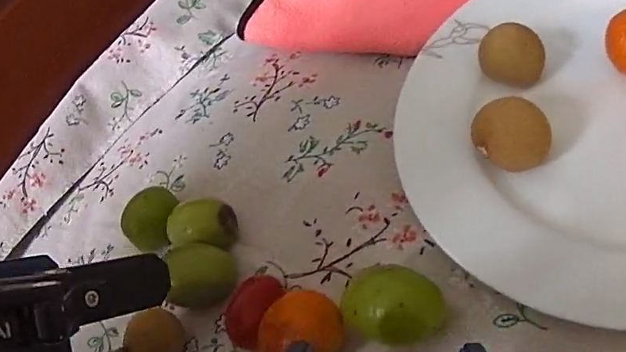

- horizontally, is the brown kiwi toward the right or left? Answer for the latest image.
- right
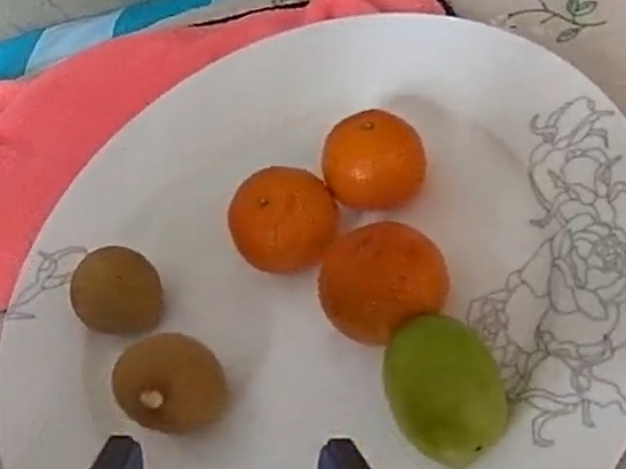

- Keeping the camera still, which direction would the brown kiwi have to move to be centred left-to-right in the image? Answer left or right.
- right
